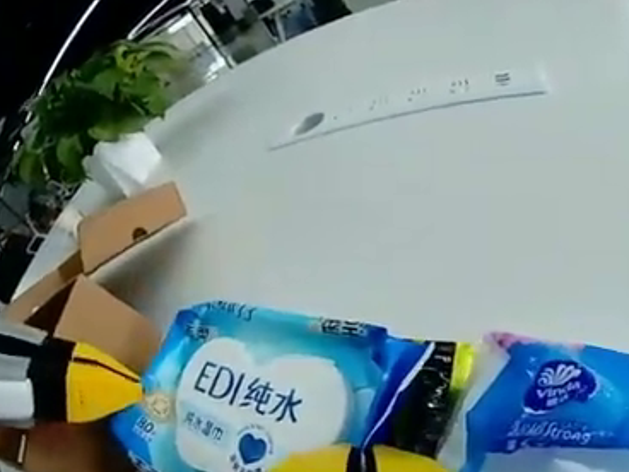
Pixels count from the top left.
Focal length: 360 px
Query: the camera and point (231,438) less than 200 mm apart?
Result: yes
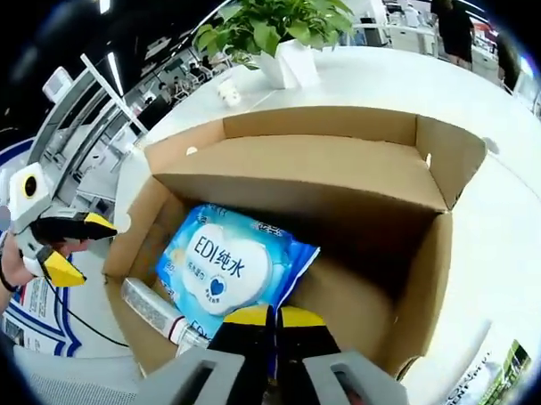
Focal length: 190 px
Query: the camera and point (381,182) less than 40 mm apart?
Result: no
